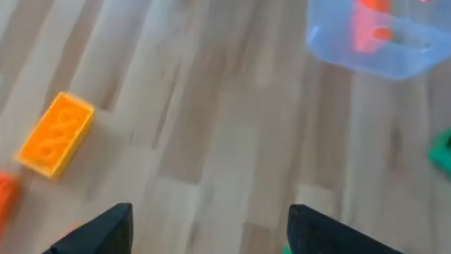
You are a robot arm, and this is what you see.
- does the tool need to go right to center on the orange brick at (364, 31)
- yes
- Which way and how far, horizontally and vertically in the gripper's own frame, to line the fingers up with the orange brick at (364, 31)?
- 6.0 inches to the right, then 2.2 inches up
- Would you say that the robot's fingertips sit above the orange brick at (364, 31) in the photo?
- no
